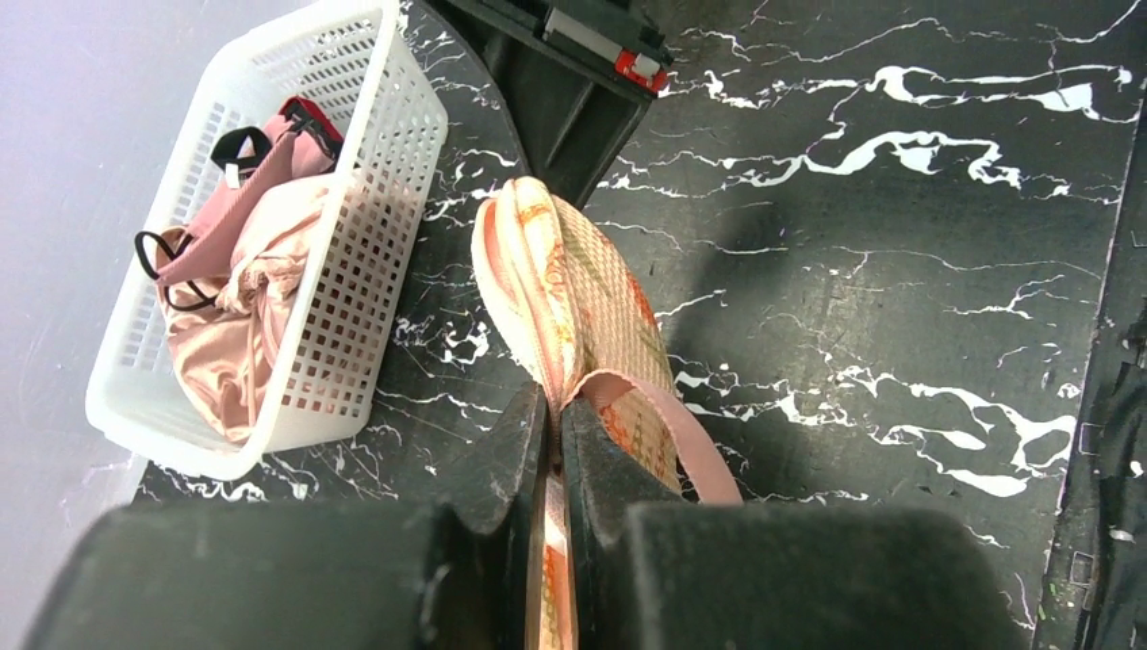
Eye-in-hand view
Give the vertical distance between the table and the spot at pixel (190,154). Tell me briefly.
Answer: It's 3.8 inches up.
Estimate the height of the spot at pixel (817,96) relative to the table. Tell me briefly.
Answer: It's 0.0 inches up.
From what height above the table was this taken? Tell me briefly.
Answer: It's 11.9 inches up.
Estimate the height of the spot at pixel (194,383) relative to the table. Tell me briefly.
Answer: Its height is 3.5 inches.
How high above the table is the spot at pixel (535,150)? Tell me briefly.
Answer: It's 4.8 inches up.
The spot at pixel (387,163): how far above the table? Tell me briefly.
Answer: Its height is 2.4 inches.
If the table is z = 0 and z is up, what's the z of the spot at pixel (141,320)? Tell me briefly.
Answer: It's 3.5 inches up.
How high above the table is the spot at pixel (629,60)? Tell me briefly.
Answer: It's 5.6 inches up.
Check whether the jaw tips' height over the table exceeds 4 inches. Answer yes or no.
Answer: Yes.
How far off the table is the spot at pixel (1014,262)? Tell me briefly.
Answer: It's 0.0 inches up.
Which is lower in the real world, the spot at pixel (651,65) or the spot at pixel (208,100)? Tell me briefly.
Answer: It's the spot at pixel (208,100).
